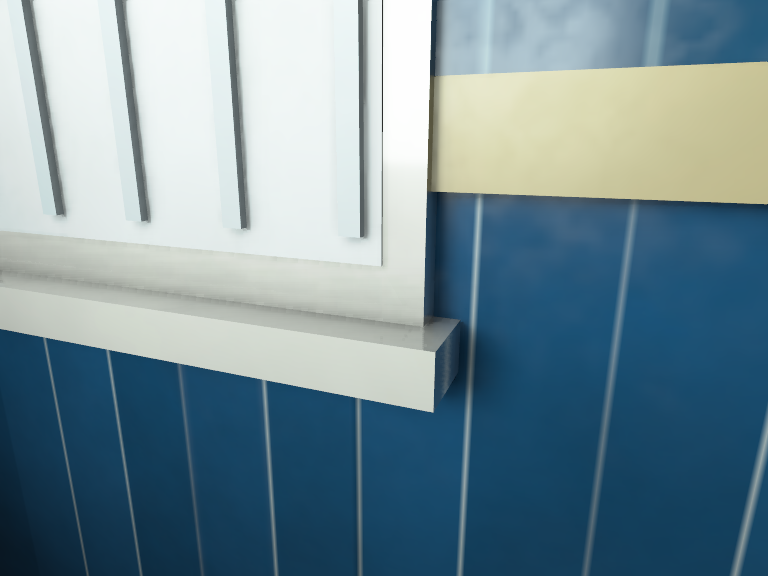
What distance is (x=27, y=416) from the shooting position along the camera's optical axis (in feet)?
1.937

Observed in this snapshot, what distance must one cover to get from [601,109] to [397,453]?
0.939 feet

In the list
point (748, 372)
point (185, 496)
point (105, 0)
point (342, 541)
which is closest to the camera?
point (748, 372)

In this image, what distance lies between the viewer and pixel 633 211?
311 millimetres

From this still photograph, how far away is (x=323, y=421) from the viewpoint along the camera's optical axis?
43.6 centimetres

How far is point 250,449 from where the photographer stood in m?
0.475

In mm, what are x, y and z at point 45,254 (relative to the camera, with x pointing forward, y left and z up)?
(476, 309, 31)

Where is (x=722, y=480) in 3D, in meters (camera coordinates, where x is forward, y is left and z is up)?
(0.330, -0.214, -0.122)

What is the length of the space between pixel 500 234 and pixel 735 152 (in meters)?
0.133

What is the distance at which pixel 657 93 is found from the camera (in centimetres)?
28.0

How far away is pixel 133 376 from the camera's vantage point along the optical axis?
50.9 cm

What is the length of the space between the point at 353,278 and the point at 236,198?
102 mm

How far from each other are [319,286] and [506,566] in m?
0.261

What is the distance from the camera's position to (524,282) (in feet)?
1.132

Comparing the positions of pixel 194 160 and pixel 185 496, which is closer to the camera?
pixel 194 160

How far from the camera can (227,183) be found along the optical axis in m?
0.372

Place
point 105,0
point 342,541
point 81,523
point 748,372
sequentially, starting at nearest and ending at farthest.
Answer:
point 748,372 < point 105,0 < point 342,541 < point 81,523

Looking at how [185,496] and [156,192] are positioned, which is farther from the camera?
[185,496]

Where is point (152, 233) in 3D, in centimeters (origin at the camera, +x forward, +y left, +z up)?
(42.0, 18.6, 4.4)

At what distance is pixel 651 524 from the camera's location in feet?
1.162

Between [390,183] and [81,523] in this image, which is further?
[81,523]

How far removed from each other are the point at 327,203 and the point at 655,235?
207 mm

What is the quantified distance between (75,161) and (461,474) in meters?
0.402
